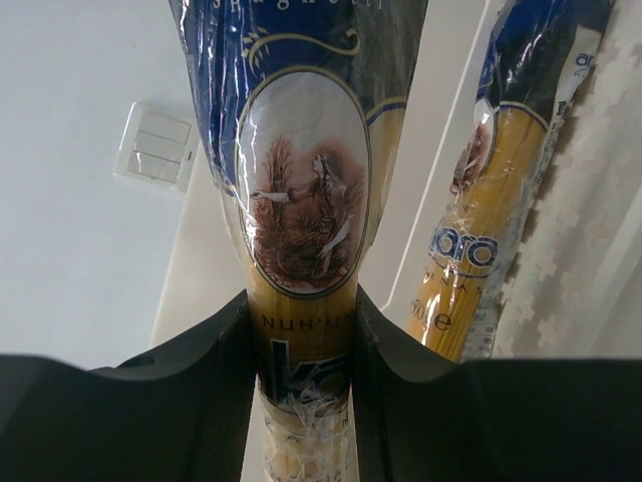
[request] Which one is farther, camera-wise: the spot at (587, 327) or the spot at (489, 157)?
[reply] Of the spot at (587, 327) and the spot at (489, 157), the more distant from the viewpoint is the spot at (489, 157).
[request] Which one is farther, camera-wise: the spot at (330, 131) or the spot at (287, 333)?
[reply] Of the spot at (330, 131) and the spot at (287, 333), the more distant from the viewpoint is the spot at (287, 333).
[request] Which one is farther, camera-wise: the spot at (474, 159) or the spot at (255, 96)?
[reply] Of the spot at (474, 159) and the spot at (255, 96), the more distant from the viewpoint is the spot at (474, 159).
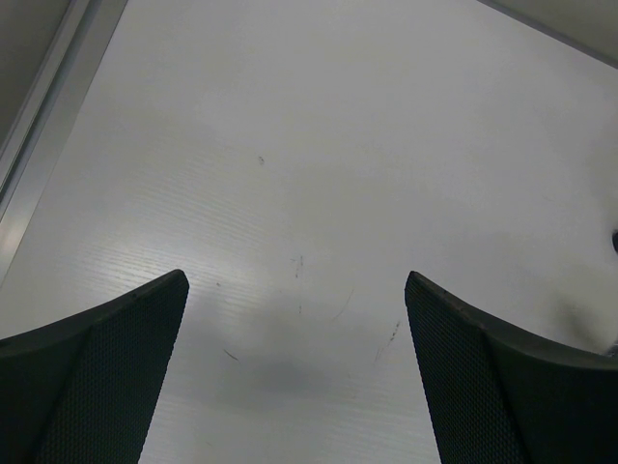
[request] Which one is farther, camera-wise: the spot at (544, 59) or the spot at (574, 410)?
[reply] Of the spot at (544, 59) and the spot at (574, 410), the more distant from the viewpoint is the spot at (544, 59).
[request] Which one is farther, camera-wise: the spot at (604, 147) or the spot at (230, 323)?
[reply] Of the spot at (604, 147) and the spot at (230, 323), the more distant from the viewpoint is the spot at (604, 147).
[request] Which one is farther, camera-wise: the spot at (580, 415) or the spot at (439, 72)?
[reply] Of the spot at (580, 415) and the spot at (439, 72), the more distant from the viewpoint is the spot at (439, 72).
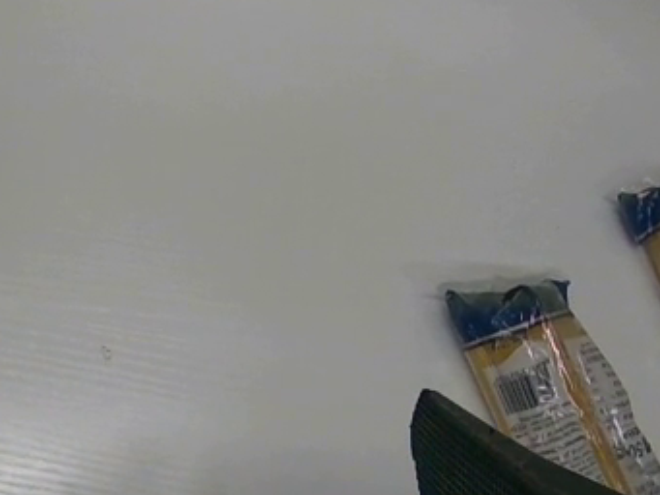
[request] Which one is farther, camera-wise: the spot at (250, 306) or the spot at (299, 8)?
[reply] Of the spot at (250, 306) and the spot at (299, 8), the more distant from the viewpoint is the spot at (299, 8).
